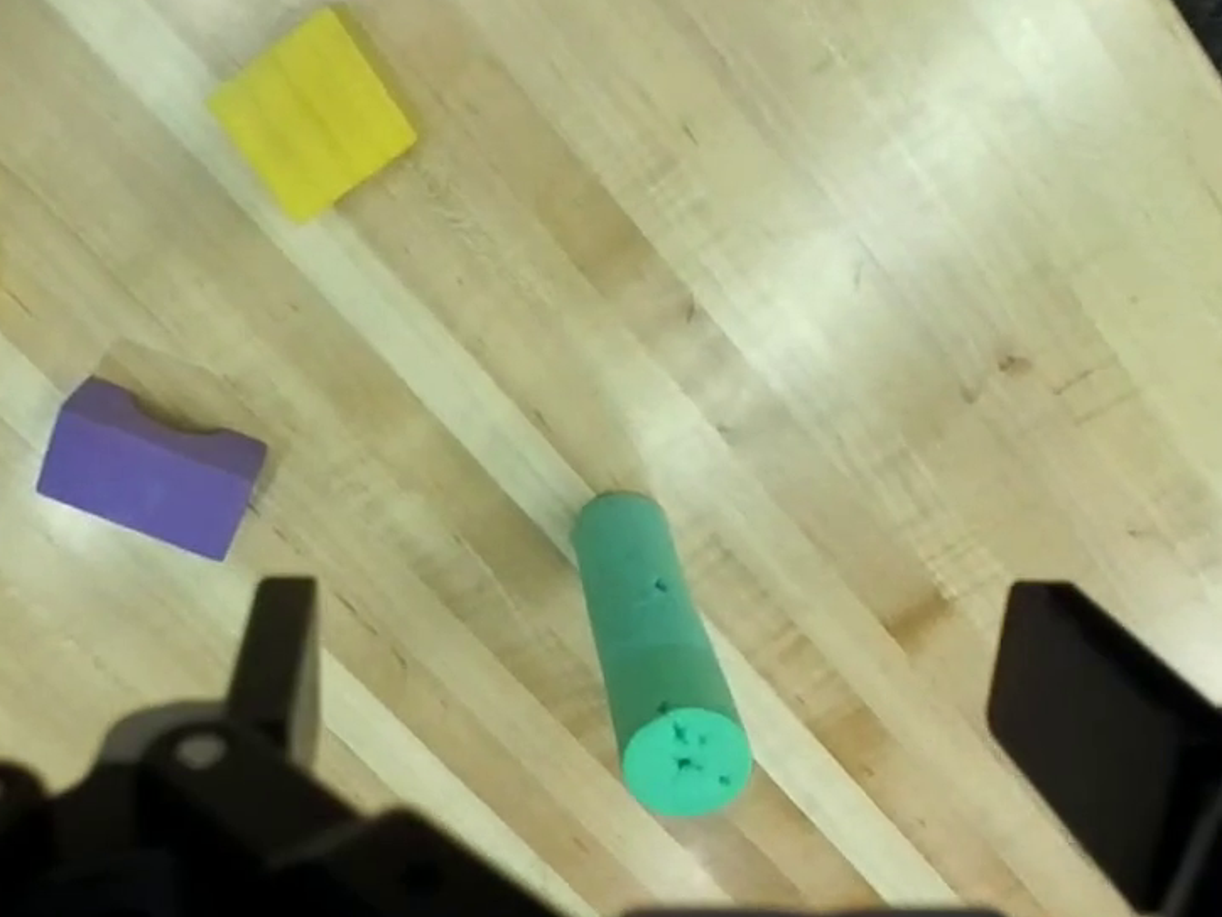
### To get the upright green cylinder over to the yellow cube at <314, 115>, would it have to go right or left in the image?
left

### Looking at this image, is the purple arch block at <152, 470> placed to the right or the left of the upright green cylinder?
left

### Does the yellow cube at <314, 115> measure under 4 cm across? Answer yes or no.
no

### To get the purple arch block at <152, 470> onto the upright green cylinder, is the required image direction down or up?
down

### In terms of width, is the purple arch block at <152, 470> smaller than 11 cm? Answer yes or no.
yes

